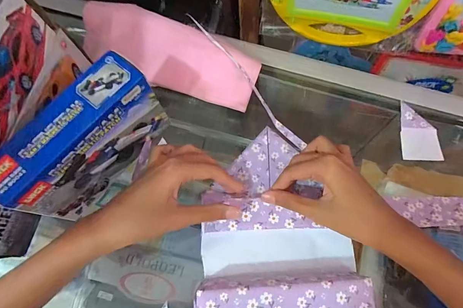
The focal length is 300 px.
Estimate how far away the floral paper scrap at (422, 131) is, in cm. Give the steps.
Edges: (404, 102), (404, 160)
Physical span ≈ 6.6 cm
Span in the image = 160 - 102 = 58 px
Depth = focal length × physical span / span in the image = 300 × 6.6 / 58 = 34.1 cm
